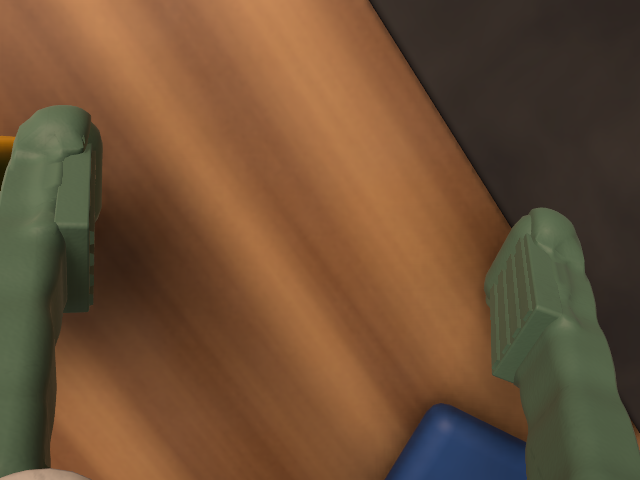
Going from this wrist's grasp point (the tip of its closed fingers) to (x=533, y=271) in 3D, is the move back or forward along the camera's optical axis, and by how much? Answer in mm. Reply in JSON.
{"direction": "back", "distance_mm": 19}

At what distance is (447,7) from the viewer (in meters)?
0.135

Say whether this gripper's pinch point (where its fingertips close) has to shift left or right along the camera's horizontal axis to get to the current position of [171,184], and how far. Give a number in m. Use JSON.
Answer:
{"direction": "left", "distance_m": 0.039}

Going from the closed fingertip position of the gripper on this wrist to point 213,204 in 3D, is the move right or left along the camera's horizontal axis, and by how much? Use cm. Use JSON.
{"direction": "left", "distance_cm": 2.8}

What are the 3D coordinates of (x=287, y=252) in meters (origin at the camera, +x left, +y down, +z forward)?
(0.009, 0.004, 0.150)

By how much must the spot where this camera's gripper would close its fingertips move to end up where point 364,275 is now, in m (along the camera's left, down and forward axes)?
(-0.015, 0.018, 0.016)

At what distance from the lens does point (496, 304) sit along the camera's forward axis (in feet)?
0.433

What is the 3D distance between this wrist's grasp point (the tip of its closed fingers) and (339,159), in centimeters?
1.8

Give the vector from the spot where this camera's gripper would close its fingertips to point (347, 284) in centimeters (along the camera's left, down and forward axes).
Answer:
(-1.0, 2.1, 1.7)

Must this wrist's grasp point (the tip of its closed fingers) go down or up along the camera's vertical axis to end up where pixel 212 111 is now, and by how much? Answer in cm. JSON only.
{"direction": "up", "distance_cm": 2.6}

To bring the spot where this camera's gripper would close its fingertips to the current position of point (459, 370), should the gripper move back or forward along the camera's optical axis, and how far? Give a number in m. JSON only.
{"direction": "forward", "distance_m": 0.022}

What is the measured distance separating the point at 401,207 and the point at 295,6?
0.060 m

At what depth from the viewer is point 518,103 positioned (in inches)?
5.51

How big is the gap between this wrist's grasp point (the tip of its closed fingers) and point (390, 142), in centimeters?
2.9

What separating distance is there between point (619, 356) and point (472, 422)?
47 millimetres

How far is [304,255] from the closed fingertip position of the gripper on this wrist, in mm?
20

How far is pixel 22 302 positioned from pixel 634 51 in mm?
150

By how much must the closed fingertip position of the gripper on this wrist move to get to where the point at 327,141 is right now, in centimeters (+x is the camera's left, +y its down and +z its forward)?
(-0.4, -1.9, 0.9)

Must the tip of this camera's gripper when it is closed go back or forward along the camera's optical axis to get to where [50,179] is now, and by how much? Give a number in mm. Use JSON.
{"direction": "back", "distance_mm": 36}

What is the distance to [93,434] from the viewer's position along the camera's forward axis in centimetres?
16.0
